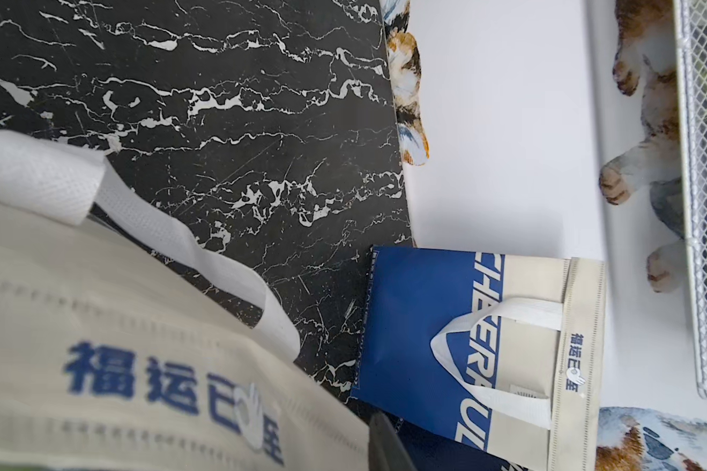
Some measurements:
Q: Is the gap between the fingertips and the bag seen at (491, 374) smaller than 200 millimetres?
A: No
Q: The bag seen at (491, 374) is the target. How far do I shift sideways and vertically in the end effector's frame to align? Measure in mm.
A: 173 millimetres to the right / 209 millimetres down
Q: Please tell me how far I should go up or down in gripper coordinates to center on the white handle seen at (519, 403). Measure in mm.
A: 208 millimetres down
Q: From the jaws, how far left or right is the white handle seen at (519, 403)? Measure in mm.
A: 187 millimetres to the right
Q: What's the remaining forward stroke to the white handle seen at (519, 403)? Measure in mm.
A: Roughly 179 millimetres
